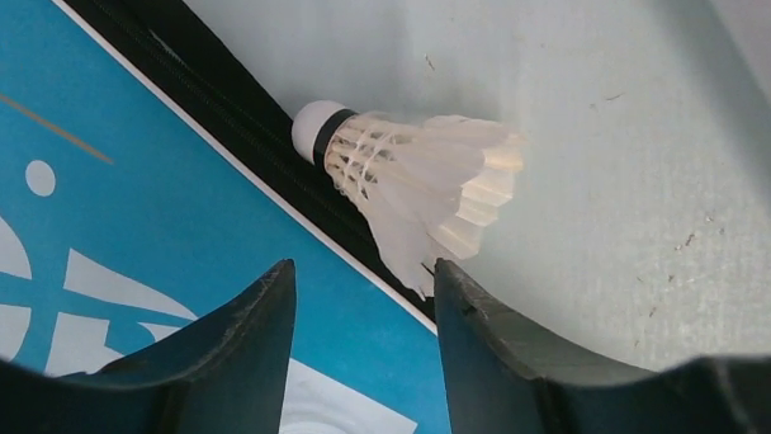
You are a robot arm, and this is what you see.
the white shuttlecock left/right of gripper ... right
